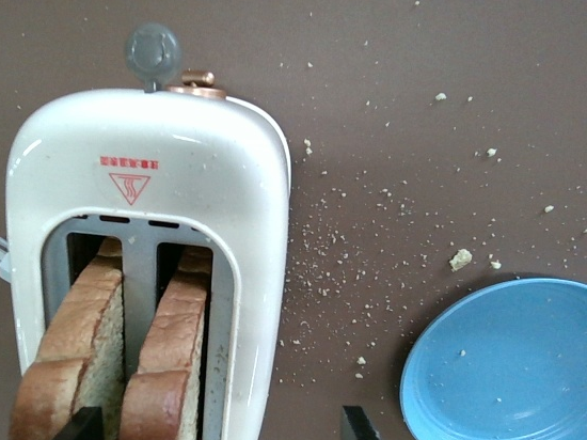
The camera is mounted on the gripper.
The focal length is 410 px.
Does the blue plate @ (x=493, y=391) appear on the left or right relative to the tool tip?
right
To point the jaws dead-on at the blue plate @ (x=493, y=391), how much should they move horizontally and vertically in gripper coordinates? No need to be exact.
right 23 cm, down 7 cm
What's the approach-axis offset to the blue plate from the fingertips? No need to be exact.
20 cm
